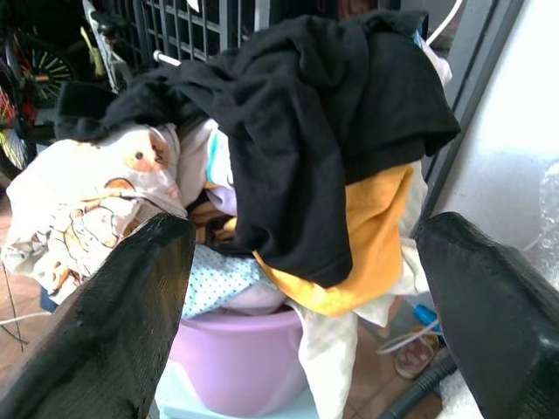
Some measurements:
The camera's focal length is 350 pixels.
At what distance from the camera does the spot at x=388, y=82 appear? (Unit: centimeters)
Around 30.2 centimeters.
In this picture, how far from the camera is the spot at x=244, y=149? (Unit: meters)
Around 0.288 meters.
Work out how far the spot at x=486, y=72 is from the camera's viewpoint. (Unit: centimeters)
Around 74.7 centimeters.
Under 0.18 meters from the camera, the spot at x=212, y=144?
No.
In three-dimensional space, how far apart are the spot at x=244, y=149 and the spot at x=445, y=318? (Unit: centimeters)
Around 22.2 centimeters.
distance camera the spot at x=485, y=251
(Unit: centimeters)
Around 7.3 centimeters.
